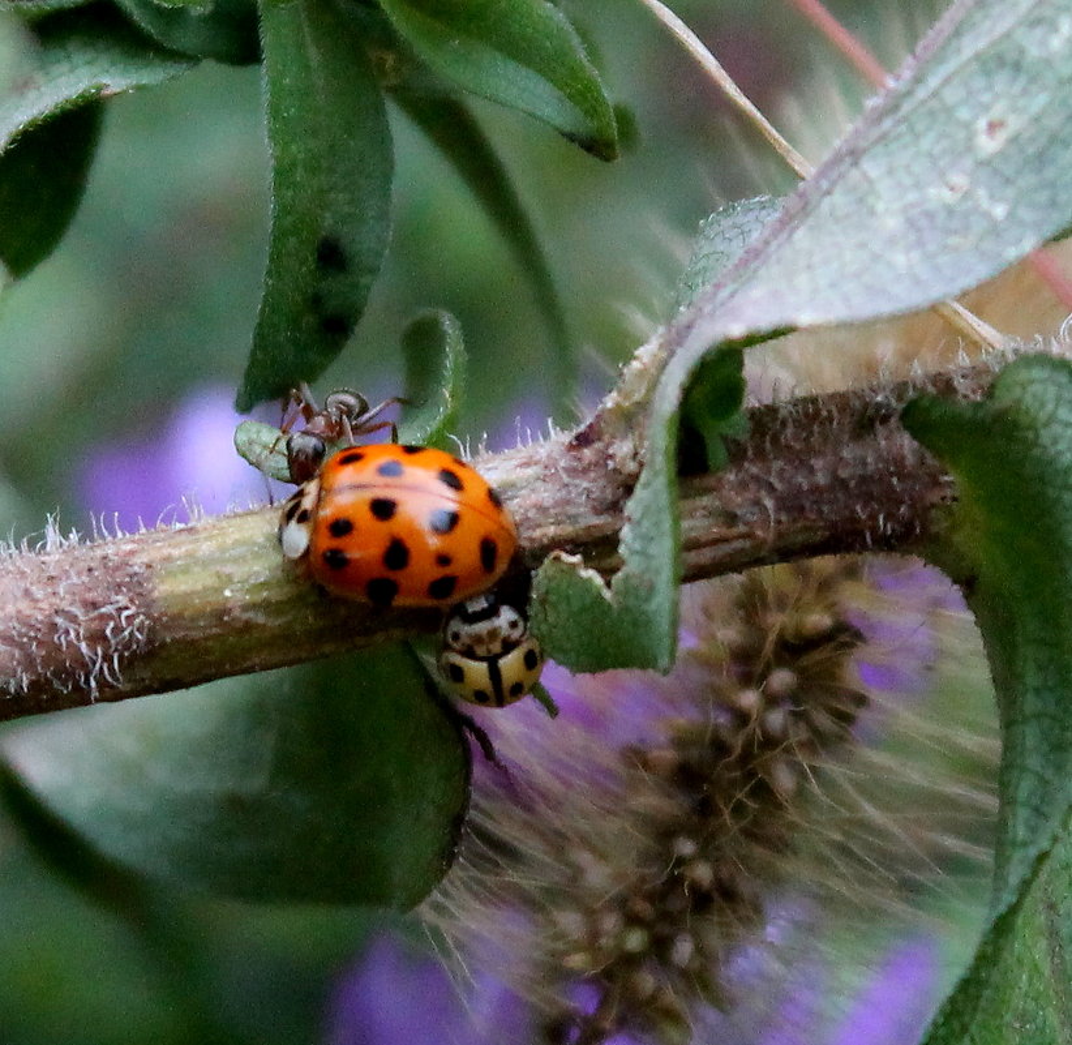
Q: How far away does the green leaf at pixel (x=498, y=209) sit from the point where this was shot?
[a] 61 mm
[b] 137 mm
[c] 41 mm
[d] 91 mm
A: [a] 61 mm
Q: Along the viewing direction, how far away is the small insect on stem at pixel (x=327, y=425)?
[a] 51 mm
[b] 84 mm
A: [a] 51 mm
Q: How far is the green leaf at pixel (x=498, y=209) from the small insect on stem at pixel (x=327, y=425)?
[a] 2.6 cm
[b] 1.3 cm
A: [b] 1.3 cm
